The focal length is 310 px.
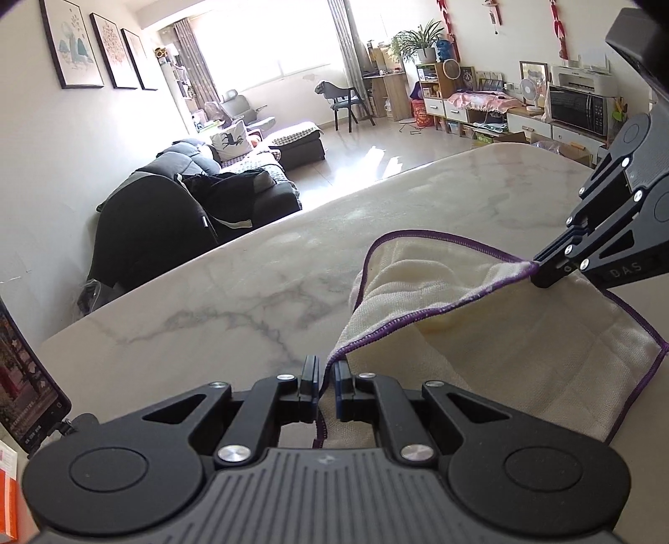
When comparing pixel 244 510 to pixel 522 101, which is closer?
pixel 244 510

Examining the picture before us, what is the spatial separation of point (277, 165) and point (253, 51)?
9.930 ft

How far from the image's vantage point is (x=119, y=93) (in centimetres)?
147.1

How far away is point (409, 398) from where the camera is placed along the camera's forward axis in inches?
3.67

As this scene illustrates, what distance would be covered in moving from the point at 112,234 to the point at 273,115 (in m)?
3.997

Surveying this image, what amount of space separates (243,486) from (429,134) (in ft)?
11.765

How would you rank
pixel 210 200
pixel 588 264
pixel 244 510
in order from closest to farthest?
pixel 244 510 → pixel 588 264 → pixel 210 200

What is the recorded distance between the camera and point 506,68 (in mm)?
1840

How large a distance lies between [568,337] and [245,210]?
1.087 meters

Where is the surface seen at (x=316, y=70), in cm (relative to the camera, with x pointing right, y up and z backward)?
(-14.0, 331.0, -387.9)

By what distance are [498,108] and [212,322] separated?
8.759 feet

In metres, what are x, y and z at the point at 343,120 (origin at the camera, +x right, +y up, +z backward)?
(0.263, 2.511, -4.172)

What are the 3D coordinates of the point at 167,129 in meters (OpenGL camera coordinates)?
(-1.540, 1.541, -2.460)

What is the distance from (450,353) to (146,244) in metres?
1.043

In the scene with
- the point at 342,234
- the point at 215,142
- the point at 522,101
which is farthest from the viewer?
the point at 215,142

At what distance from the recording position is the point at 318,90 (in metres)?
3.657

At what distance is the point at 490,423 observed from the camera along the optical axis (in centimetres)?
6.4

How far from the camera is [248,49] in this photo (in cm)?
348.6

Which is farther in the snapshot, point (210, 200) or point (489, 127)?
point (489, 127)

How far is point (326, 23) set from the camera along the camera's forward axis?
3.454 m

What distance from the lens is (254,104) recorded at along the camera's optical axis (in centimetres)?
401.0

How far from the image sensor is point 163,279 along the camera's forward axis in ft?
1.347

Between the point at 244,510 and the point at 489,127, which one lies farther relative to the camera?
the point at 489,127
